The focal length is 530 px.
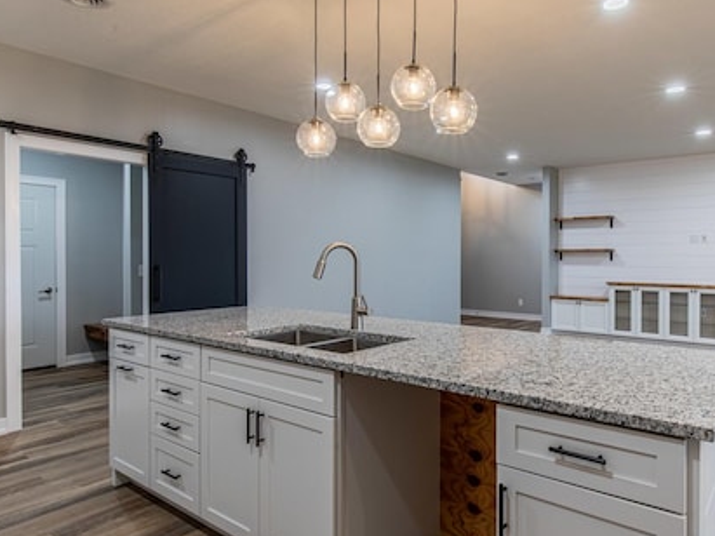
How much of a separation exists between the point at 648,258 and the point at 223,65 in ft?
20.1

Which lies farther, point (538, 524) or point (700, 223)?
point (700, 223)

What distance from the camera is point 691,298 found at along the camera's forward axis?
6.33 m

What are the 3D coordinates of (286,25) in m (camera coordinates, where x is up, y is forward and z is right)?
(1.50, 3.30, -0.42)

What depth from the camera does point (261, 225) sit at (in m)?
5.46

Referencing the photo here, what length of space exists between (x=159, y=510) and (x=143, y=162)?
9.52 ft

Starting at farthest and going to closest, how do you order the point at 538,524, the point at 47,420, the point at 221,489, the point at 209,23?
the point at 47,420, the point at 209,23, the point at 221,489, the point at 538,524

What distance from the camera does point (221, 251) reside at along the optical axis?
496 centimetres

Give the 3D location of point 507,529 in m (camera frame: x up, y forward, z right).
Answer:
(-0.73, 1.43, 0.42)

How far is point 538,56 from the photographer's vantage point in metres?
3.55

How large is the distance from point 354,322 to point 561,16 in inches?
84.7

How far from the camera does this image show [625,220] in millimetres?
7270

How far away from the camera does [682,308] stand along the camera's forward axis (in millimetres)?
6473

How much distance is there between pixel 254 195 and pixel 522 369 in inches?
166

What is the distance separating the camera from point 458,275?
27.3 feet

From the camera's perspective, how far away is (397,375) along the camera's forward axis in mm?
1643

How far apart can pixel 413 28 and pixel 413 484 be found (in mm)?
2612

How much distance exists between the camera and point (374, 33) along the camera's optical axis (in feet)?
11.0

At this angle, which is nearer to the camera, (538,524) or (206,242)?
(538,524)

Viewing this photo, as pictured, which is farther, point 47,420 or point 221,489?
point 47,420

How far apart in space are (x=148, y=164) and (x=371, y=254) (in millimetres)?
2953

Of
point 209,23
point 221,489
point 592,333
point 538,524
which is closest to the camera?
point 538,524

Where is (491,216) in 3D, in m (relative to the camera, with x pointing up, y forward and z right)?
(1.03, 10.25, 2.72)
